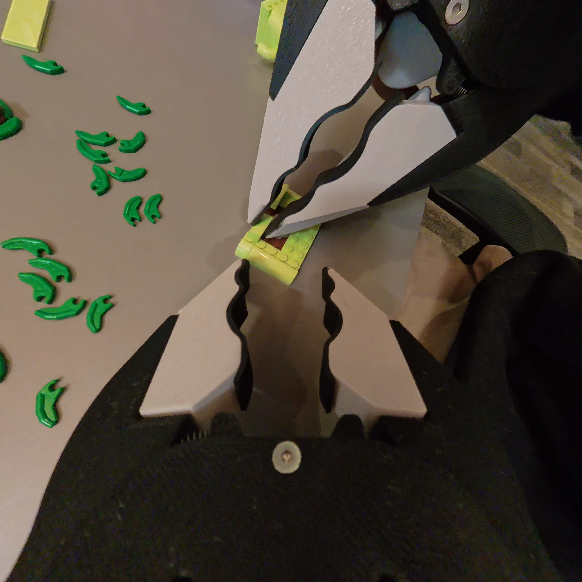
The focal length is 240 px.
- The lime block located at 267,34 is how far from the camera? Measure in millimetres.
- 199 mm
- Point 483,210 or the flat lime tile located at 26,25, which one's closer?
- The flat lime tile located at 26,25
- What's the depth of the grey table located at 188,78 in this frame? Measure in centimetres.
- 18.0 cm
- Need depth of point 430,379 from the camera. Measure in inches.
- 2.8 in
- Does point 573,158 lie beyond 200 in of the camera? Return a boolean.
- False
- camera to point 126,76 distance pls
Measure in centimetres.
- 16.4 cm
